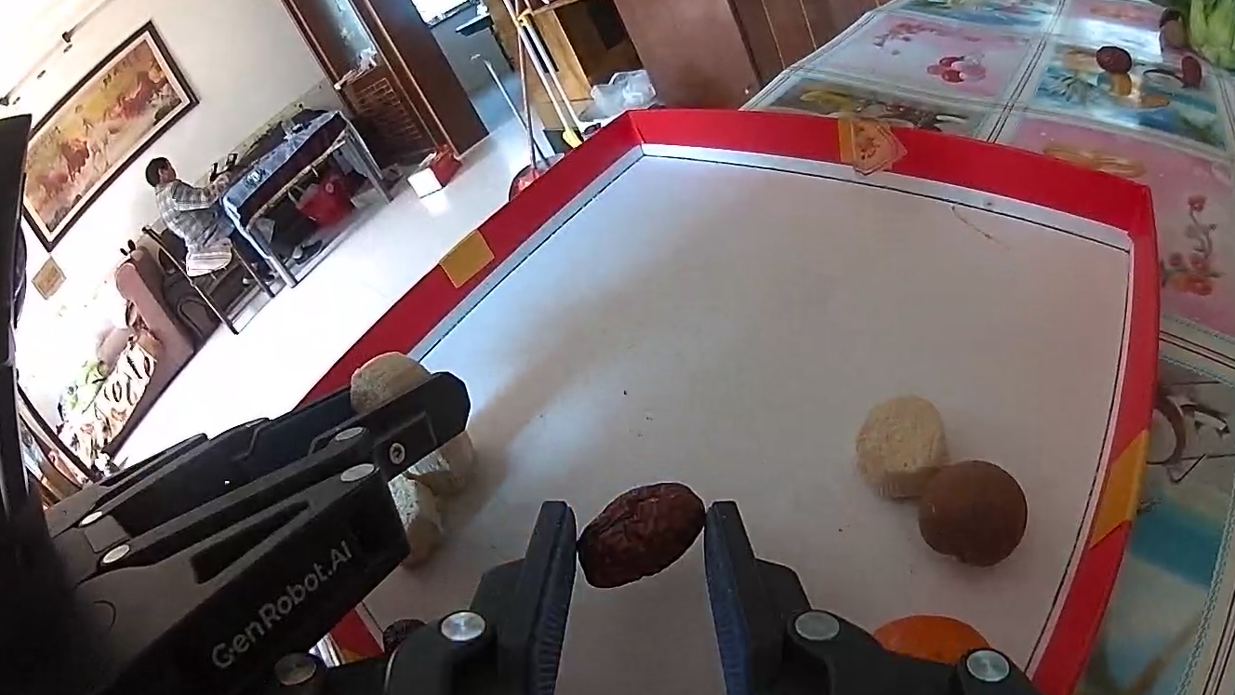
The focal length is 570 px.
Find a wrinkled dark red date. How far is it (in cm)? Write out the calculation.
Location: (644, 551)
Edges: (626, 491), (657, 574)
Apparent size = √((657 − 626)² + (574 − 491)²) = 89 px
Physical size ≈ 2.0 cm
Depth = focal length × physical size ÷ apparent size = 570 × 2.0 ÷ 89 = 12.8 cm
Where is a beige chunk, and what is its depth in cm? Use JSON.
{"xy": [900, 441], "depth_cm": 12.9}
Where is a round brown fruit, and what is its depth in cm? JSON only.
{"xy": [972, 509], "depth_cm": 10.6}
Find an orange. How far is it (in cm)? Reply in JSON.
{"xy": [929, 638], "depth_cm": 8.6}
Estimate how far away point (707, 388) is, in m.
0.179
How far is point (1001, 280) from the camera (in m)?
0.166
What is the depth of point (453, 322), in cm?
25.5
